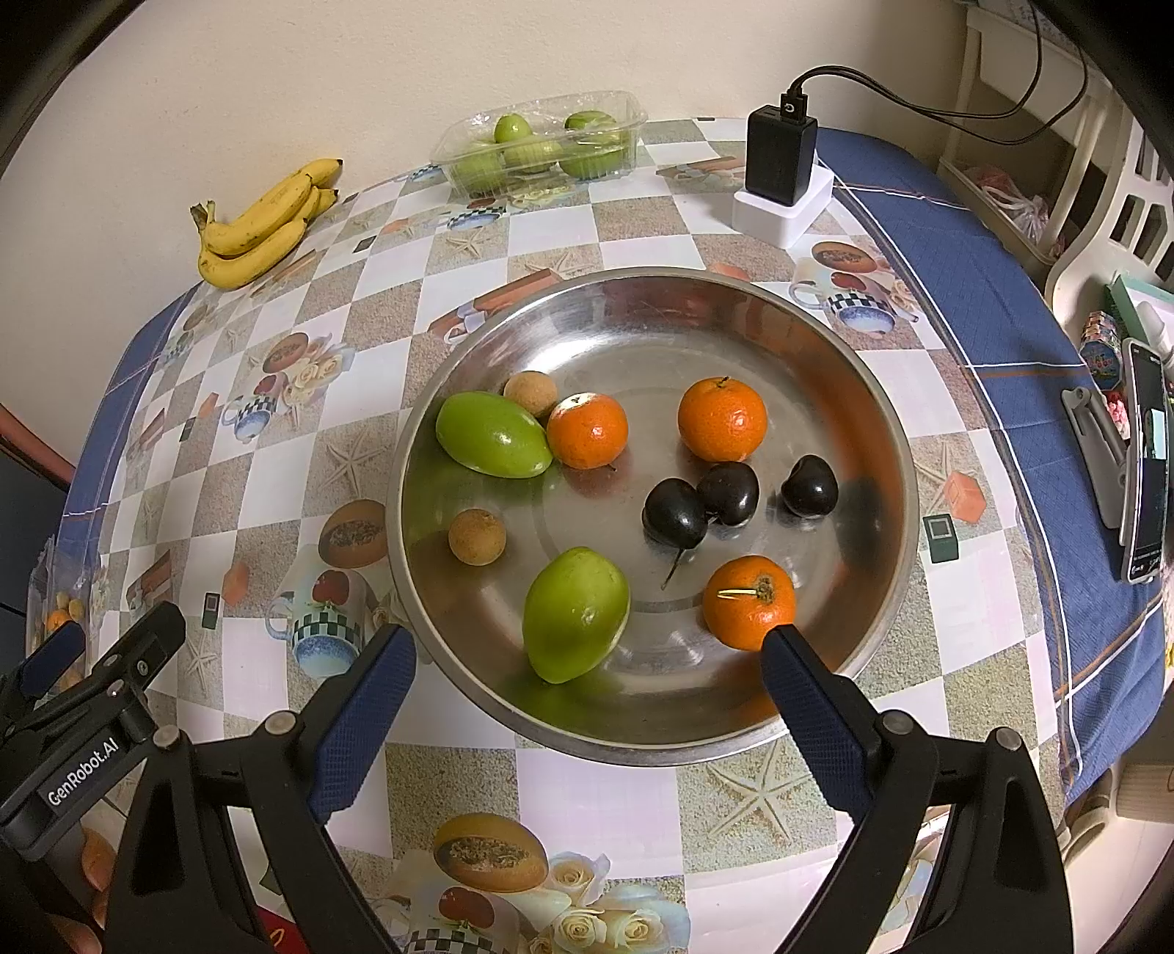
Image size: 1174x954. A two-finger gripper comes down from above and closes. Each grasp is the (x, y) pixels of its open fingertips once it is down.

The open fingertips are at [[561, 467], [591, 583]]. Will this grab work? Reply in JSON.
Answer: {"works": false, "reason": "misses"}

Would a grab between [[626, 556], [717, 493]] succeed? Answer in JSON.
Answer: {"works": false, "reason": "blocked"}

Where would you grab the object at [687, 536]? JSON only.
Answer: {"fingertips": [[660, 466], [693, 586]]}

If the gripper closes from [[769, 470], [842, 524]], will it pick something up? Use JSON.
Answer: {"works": true}

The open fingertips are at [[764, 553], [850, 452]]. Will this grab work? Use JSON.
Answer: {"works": false, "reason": "blocked"}

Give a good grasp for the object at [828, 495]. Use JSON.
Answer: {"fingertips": [[781, 533], [825, 456]]}

